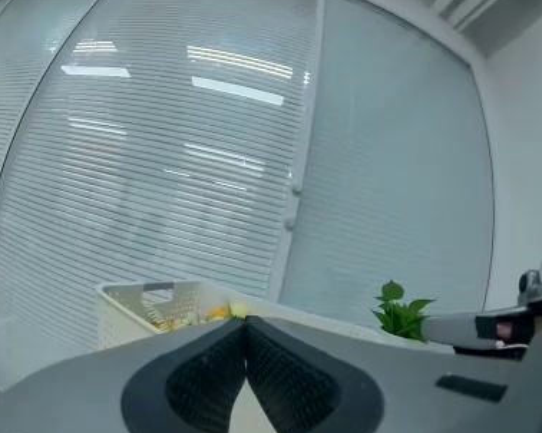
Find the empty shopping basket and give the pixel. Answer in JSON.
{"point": null}
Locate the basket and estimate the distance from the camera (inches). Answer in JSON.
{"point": [144, 307], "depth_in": 11.3}
